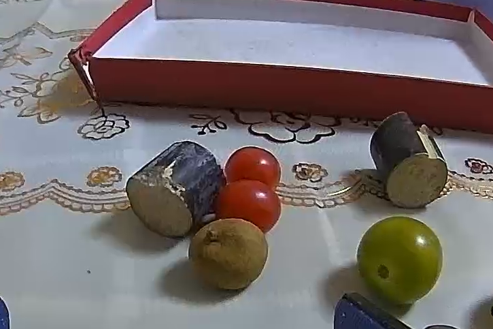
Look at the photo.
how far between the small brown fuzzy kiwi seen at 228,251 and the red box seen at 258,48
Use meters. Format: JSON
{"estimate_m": 0.262}
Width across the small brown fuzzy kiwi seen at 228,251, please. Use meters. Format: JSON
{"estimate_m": 0.028}
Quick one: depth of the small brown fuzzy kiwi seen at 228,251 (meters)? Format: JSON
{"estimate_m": 0.190}
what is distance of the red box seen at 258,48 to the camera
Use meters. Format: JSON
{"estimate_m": 0.409}
